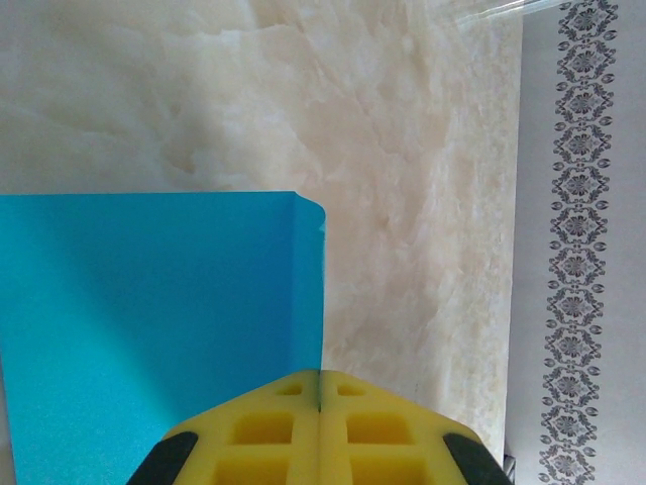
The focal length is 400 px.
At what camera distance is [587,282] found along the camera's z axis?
22.39 inches

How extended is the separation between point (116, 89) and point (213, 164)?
0.042 m

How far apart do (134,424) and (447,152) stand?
31.5cm

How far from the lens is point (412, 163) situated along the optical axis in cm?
29.5

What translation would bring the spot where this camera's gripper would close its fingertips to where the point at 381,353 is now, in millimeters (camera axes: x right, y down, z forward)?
(43, 39, 176)

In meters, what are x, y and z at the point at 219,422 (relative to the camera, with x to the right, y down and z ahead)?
(-0.017, 0.030, 0.068)

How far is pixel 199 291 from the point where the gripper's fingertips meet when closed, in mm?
70

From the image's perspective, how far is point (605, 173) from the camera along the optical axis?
21.94 inches

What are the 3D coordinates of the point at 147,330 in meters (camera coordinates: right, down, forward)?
(-0.057, 0.029, 0.133)

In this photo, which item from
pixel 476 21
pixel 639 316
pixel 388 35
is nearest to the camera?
pixel 388 35

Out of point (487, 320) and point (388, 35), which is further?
point (487, 320)

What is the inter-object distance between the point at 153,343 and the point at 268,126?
10.3 centimetres

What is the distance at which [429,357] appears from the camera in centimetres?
33.8

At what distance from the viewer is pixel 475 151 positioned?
16.24 inches

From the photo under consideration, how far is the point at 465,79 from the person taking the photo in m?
0.380

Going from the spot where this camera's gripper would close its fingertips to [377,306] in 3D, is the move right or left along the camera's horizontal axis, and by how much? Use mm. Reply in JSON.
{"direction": "right", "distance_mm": 39}

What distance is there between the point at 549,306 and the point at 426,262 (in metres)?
0.390

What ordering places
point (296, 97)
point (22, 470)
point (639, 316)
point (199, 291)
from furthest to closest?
point (639, 316)
point (296, 97)
point (199, 291)
point (22, 470)

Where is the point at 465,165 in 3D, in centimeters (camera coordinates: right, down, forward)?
(14.8, -8.0, 39.1)

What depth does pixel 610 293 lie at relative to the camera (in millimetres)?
553

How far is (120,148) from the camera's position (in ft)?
0.418

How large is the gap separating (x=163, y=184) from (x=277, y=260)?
56 millimetres

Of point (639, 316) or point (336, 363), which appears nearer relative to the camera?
point (336, 363)

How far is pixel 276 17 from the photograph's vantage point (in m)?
0.179

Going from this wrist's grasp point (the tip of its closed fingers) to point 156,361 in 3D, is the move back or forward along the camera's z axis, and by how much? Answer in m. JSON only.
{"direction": "forward", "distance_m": 0.042}

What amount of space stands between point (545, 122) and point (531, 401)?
1.415ft

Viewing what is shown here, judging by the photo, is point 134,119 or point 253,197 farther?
point 253,197
